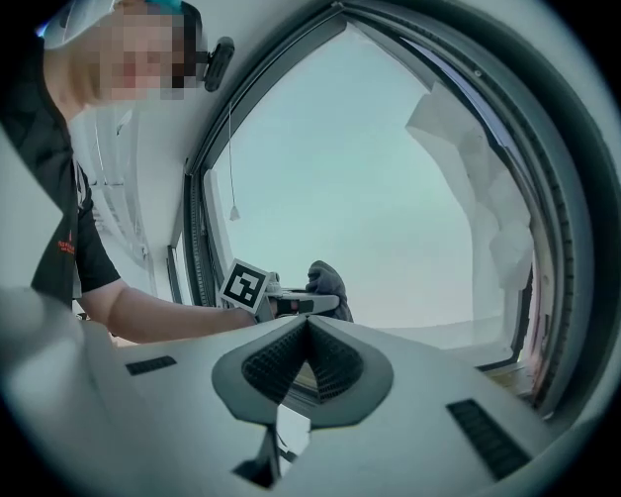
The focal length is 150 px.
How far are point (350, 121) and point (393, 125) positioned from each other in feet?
0.285

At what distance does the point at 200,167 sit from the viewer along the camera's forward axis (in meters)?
0.541

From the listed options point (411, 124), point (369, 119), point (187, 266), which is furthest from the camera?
point (187, 266)

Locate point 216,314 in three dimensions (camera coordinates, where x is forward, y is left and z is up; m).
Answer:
(0.219, 0.161, -0.112)

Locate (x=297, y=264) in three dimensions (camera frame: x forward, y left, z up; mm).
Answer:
(375, 34, -41)

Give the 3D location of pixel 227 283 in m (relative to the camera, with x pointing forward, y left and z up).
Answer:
(0.210, 0.126, -0.054)

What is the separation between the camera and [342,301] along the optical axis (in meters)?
0.250

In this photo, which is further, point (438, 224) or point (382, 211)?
point (382, 211)

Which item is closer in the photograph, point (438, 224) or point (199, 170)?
point (438, 224)

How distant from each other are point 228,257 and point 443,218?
2.107ft

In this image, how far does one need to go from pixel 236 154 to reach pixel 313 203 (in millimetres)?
405

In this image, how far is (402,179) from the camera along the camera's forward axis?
0.206 meters

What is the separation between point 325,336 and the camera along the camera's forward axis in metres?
0.082

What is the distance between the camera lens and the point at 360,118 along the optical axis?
22.5 cm

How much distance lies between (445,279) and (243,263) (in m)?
0.318

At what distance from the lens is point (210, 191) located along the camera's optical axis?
1.850 ft

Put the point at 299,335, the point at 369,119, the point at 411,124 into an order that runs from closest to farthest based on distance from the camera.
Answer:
the point at 299,335 < the point at 411,124 < the point at 369,119

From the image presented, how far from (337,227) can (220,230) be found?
49.9cm

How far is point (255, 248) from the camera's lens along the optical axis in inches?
18.25

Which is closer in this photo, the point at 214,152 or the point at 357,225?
the point at 357,225

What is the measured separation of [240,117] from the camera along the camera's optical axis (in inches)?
15.92

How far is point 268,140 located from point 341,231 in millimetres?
350

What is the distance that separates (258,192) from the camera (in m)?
0.427
